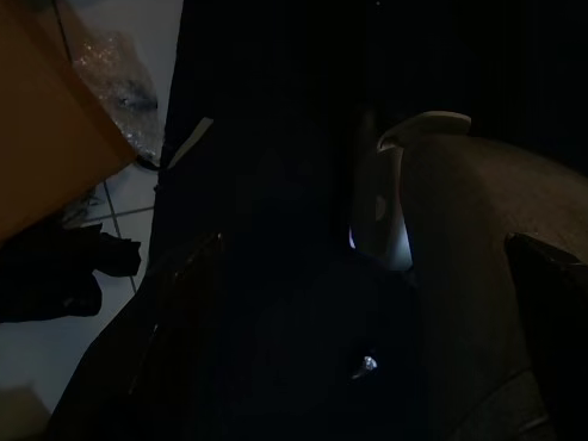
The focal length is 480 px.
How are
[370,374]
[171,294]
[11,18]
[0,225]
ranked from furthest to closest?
[370,374] → [11,18] → [0,225] → [171,294]

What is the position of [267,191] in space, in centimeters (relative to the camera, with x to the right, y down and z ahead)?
(-3.5, -4.1, 65.8)

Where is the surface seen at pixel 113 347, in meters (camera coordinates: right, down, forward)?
(-0.027, 0.019, 0.074)

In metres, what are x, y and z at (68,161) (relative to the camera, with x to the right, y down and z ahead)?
(-0.232, -0.061, 0.503)

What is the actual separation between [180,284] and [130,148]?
1.657 feet

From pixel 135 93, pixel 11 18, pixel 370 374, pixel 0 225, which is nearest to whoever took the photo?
pixel 0 225

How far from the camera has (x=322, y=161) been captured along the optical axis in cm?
65.2

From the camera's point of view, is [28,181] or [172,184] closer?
[28,181]

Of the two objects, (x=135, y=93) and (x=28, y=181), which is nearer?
(x=28, y=181)

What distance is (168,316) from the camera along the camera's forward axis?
8.1 cm

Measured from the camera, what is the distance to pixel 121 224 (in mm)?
663

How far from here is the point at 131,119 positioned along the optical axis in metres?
0.60

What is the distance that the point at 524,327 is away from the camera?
0.331 ft

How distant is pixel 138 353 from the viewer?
72 millimetres

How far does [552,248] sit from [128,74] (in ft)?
1.99

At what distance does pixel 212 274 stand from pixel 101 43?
59.6 cm

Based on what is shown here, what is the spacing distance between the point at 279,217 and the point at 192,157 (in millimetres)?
142

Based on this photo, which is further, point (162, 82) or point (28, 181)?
point (162, 82)

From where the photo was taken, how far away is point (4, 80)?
472 millimetres

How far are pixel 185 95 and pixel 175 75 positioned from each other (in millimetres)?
28

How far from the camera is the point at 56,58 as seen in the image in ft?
1.72

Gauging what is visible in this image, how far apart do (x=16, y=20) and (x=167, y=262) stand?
1.746 ft

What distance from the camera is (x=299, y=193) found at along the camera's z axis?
0.66 metres
